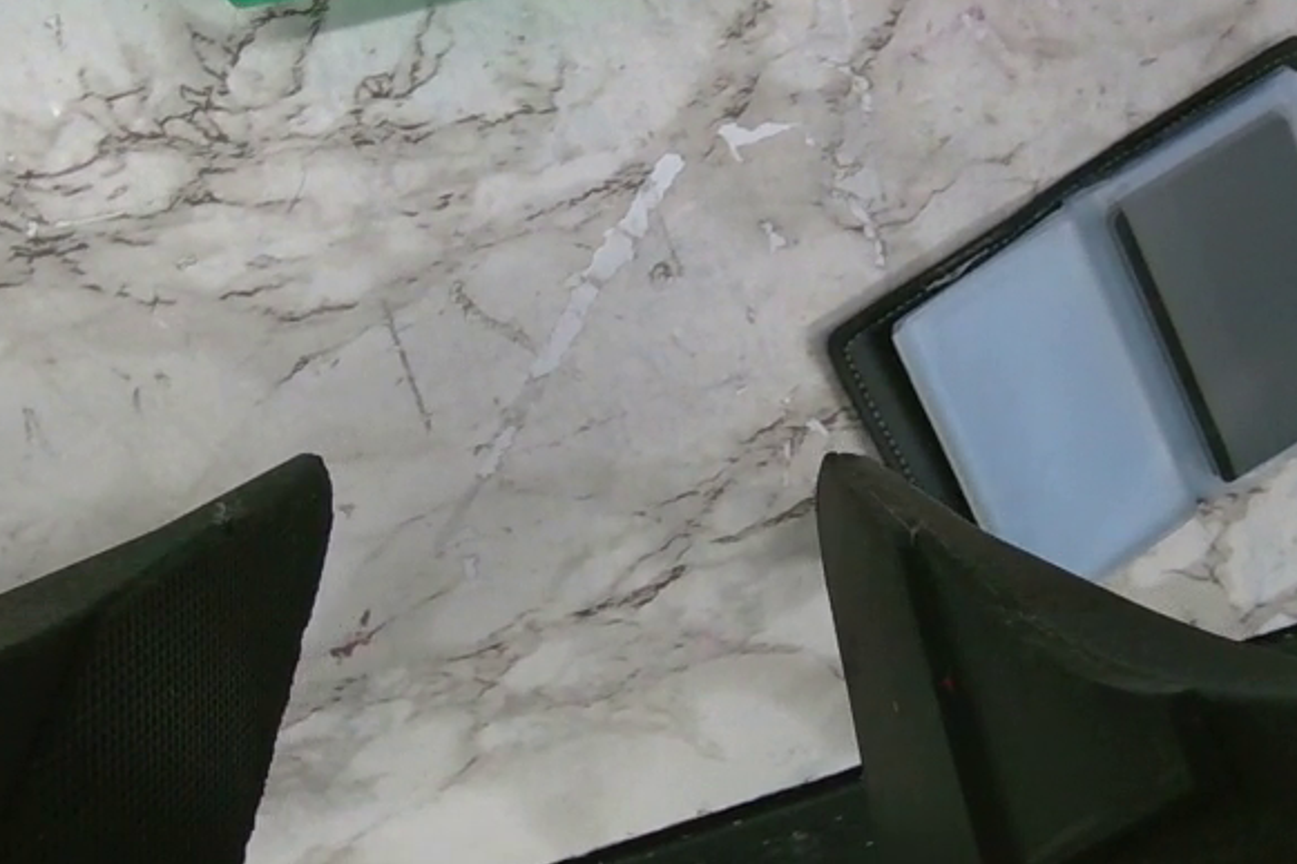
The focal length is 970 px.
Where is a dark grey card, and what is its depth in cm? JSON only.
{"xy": [1226, 240], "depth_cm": 25.1}
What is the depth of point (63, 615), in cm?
8.3
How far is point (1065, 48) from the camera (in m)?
0.250
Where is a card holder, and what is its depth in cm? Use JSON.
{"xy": [1166, 324], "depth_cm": 25.3}
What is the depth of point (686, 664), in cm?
25.4
